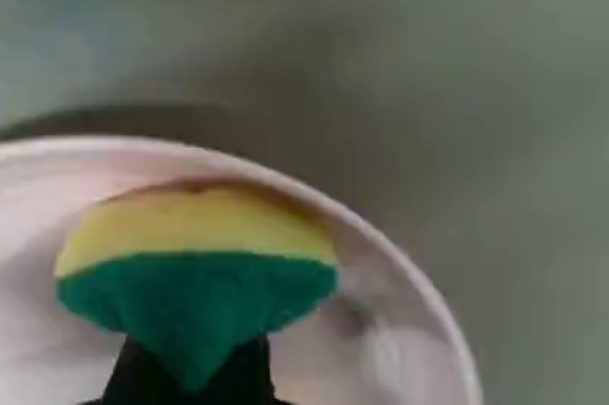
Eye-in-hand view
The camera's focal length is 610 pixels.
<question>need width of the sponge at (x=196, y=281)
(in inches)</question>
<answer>2.1</answer>
